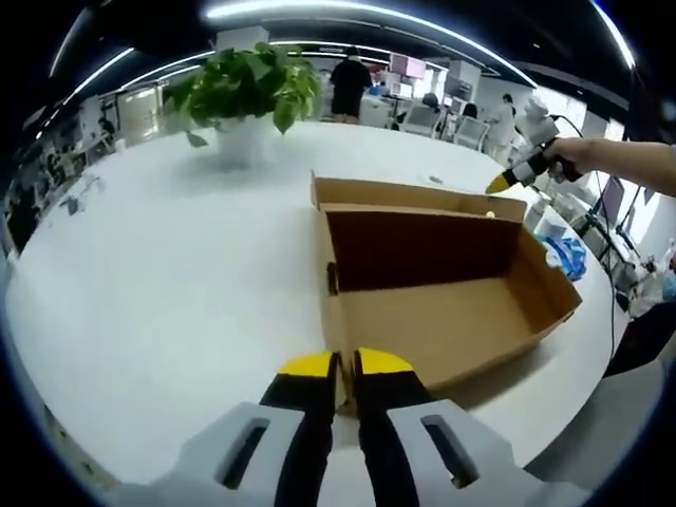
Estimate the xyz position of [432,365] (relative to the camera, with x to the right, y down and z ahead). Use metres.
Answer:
(0.079, 0.105, 0.175)

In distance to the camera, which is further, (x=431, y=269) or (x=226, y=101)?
(x=226, y=101)

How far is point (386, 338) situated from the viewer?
0.194 meters

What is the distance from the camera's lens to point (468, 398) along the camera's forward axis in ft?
0.526

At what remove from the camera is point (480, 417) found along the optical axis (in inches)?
5.64

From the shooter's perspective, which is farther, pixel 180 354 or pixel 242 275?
pixel 242 275

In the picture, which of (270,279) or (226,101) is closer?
(270,279)

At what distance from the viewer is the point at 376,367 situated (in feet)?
0.289

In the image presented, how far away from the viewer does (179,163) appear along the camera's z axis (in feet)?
1.568

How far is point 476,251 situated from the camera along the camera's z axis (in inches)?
10.03

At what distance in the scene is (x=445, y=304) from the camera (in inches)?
9.11

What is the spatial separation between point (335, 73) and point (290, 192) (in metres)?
2.573

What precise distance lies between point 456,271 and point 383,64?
6105 mm

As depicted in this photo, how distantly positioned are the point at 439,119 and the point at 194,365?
2.837m

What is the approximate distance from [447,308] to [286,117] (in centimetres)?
39.9

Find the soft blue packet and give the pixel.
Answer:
[559, 254]

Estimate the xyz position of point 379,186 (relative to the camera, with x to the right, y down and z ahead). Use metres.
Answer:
(0.054, -0.106, 0.349)

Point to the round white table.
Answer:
(160, 275)

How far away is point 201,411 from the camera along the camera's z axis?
4.87 inches
